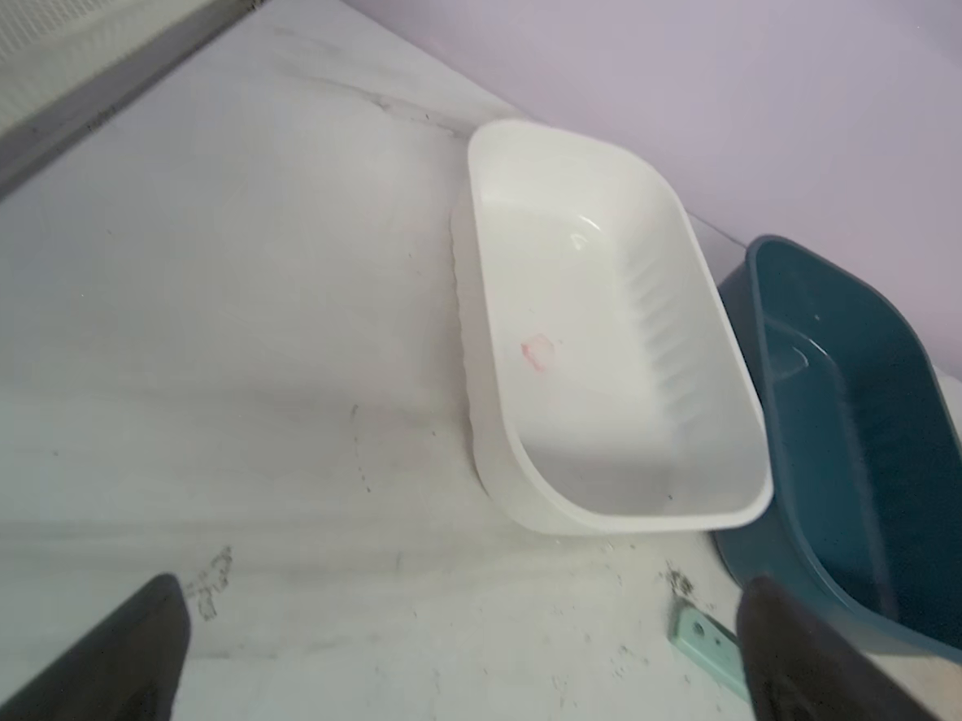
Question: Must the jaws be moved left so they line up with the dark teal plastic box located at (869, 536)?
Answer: no

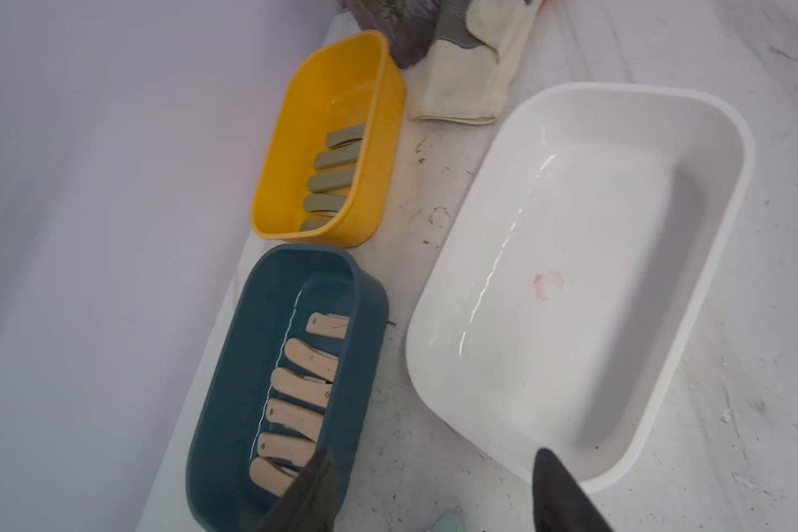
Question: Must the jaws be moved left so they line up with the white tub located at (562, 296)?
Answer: no

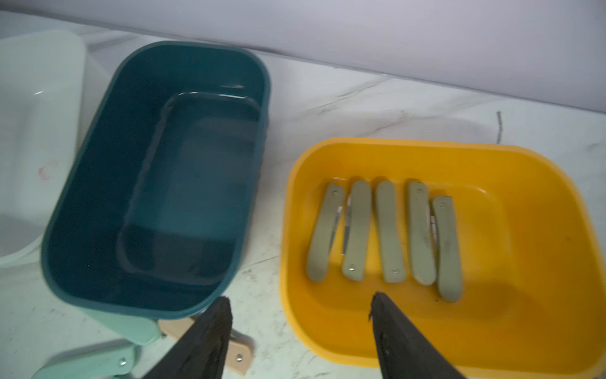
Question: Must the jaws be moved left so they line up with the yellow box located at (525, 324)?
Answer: no

